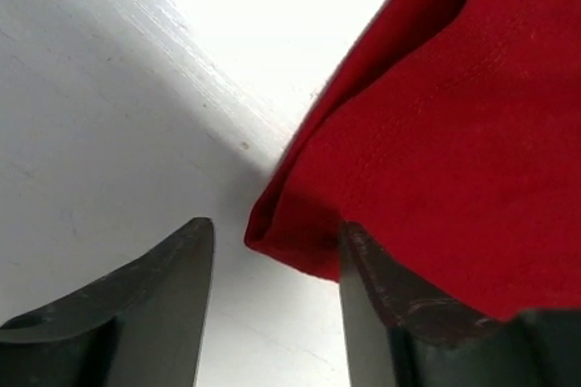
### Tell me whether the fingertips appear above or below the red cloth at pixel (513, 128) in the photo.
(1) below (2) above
(1)

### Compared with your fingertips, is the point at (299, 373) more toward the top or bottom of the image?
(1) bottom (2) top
(1)

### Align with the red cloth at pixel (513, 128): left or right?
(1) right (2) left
(1)

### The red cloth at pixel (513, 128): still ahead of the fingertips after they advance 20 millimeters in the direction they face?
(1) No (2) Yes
(2)

